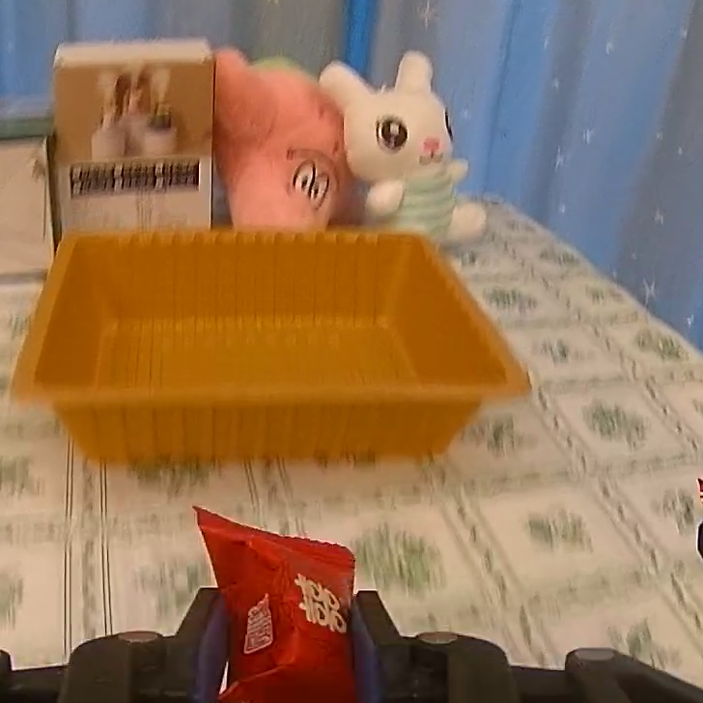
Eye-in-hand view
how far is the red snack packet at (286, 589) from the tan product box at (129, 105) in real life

About 51.9 centimetres

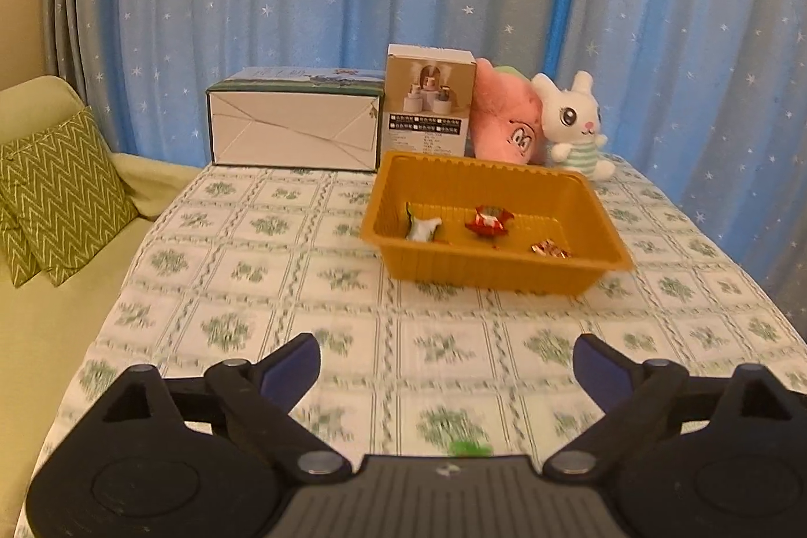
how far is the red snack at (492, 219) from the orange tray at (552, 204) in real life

About 12.0 centimetres

